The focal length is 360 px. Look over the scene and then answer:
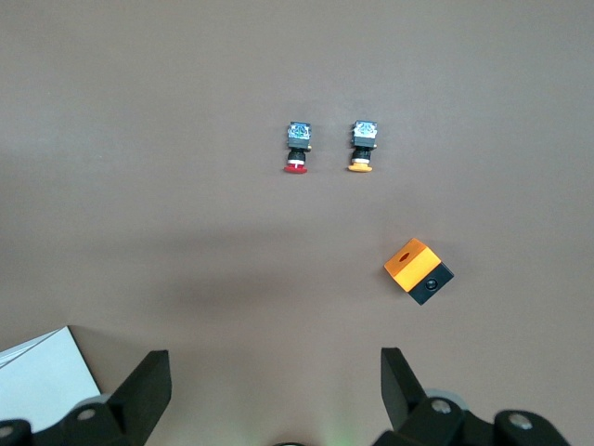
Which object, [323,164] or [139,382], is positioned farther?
[323,164]

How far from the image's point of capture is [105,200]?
0.62 metres

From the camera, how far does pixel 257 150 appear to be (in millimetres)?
604

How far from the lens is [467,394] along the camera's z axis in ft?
2.18

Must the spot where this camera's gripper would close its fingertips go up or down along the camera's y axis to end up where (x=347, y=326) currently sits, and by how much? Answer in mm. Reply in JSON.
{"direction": "down", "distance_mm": 125}

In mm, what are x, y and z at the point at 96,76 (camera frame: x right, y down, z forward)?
(-338, -246, 592)

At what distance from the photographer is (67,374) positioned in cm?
61.5

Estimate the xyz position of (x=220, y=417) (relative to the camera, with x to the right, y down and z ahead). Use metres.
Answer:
(-0.152, 0.372, 0.687)

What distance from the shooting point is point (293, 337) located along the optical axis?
0.66 meters

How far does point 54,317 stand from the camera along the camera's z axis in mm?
660

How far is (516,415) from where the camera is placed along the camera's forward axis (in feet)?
0.32

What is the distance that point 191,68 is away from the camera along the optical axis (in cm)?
58.6

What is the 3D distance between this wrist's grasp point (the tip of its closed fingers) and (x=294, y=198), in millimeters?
463

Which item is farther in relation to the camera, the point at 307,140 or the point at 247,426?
the point at 247,426

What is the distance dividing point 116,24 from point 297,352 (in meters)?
0.64

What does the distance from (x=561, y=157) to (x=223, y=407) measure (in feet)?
2.46

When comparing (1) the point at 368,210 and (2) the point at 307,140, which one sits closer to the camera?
(2) the point at 307,140

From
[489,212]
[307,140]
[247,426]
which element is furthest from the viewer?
[247,426]

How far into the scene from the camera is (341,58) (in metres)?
0.58

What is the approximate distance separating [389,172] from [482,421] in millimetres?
528

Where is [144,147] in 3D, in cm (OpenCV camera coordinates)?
(-26.4, -13.1, 60.8)

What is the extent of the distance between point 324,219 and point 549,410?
0.56 m

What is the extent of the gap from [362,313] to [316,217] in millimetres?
192

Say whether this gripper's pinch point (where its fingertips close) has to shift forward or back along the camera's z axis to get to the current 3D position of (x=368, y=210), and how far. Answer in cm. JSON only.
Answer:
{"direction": "forward", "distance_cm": 45.2}

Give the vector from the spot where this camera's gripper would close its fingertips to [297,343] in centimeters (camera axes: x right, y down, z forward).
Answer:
(0.7, 15.8, 49.4)

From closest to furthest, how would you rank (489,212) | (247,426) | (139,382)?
(139,382) → (489,212) → (247,426)

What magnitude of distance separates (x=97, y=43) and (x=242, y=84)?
247mm
